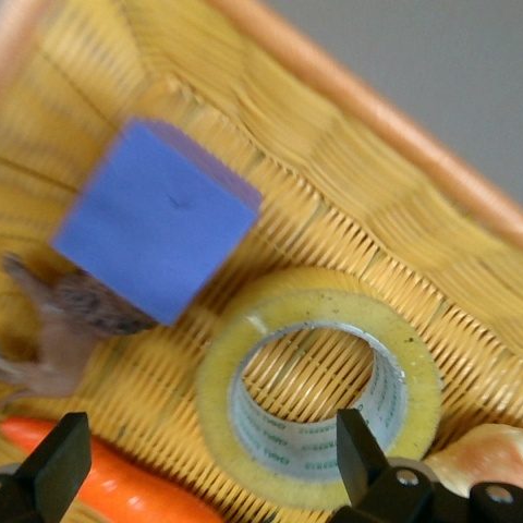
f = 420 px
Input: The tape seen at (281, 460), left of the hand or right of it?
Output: right
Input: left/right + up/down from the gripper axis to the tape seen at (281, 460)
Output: right: 0.031 m; down: 0.045 m
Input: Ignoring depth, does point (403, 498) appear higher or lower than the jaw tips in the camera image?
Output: lower
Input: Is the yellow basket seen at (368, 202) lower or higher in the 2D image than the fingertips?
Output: higher
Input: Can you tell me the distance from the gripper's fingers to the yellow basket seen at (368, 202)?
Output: 0.115 m
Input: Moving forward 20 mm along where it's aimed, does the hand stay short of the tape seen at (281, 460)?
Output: yes
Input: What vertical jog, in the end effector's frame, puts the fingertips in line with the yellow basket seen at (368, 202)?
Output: up: 0.084 m
